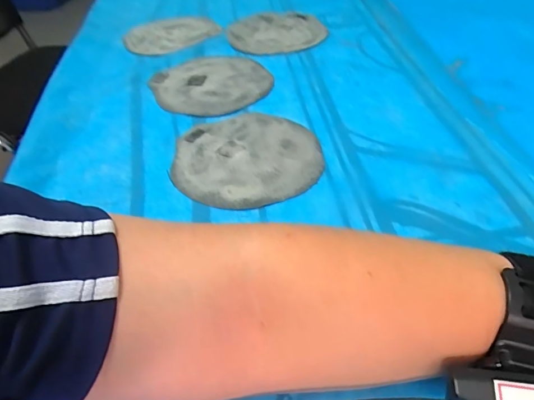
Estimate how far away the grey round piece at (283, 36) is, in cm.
61.6
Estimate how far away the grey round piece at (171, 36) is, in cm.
62.5
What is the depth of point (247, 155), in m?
0.411
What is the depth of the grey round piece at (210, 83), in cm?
51.6
